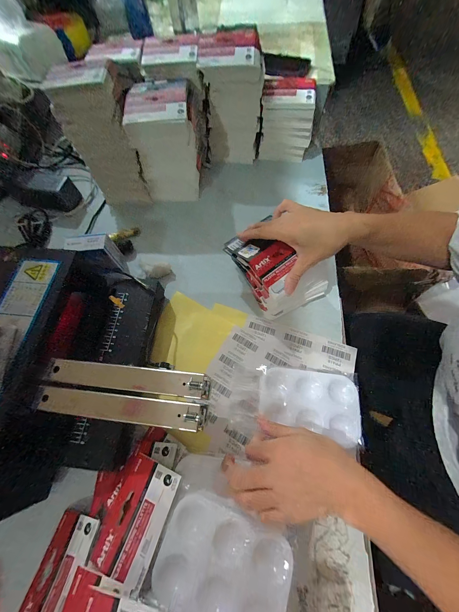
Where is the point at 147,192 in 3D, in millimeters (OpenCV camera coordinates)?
(-168, -231, 471)

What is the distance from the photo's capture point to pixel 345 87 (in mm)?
555

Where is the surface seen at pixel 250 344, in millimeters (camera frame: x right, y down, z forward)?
(34, 63, 372)

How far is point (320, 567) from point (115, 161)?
0.661m

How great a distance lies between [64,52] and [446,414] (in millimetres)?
1024

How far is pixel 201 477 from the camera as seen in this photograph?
0.258m

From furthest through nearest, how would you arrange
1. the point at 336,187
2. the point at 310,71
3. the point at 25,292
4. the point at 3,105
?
the point at 336,187 → the point at 310,71 → the point at 3,105 → the point at 25,292

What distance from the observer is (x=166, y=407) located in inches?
9.32

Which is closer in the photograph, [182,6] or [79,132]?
[79,132]

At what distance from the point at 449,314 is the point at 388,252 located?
643mm

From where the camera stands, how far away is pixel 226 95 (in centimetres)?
43.3

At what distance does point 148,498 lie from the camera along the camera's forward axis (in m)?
0.253

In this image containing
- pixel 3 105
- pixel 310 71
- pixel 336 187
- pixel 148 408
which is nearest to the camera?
pixel 148 408

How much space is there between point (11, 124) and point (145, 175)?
1.122 ft

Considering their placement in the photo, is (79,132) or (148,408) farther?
(79,132)

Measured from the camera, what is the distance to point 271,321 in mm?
385

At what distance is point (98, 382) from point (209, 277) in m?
0.241

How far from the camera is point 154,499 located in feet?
0.823

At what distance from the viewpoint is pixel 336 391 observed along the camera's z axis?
30.4 cm

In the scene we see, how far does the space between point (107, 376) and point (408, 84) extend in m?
0.998

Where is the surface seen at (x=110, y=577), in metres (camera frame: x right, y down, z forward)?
(-0.114, 0.262, 0.223)

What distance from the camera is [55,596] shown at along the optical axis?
244 mm

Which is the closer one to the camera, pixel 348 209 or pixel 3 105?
pixel 3 105
